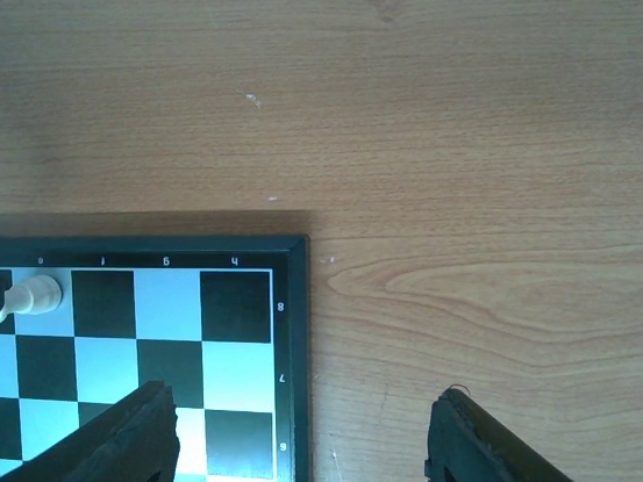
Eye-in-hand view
Q1. what is distance of the spot at (x=491, y=465) to the camera
Use centimeters. Roughly is fine. Reply in plain English.
A1. The z-distance from the camera to the spot at (x=491, y=465) is 6 cm.

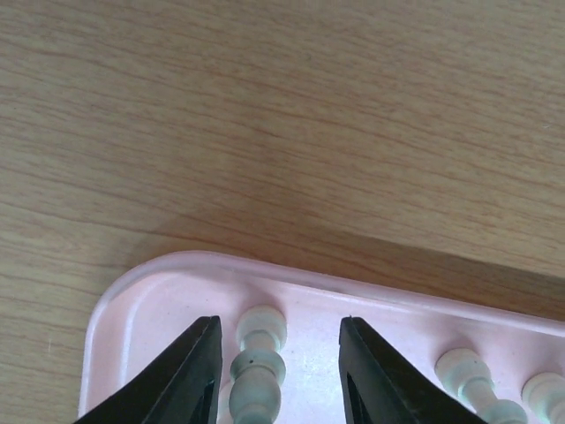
Q2. what is distance of the spot at (x=477, y=88) to the camera
Use centimeters. Roughly is fine. Reply in plain English.
A2. The z-distance from the camera to the spot at (x=477, y=88) is 10 cm.

